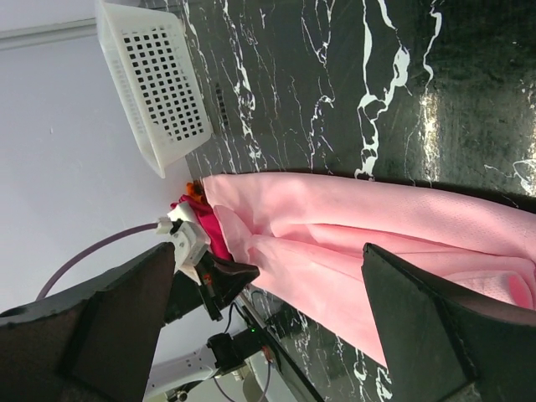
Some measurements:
Prompt: Sweeping your eyes across from the right edge, would the basket at pixel <142, 41> be seen after or before the midpoint?
a. after b. before
Response: a. after

Prompt: Where would the basket at pixel <142, 41> land, bottom or top, once the image is given a quarter-turn clockwise?
a. bottom b. top
Response: b. top

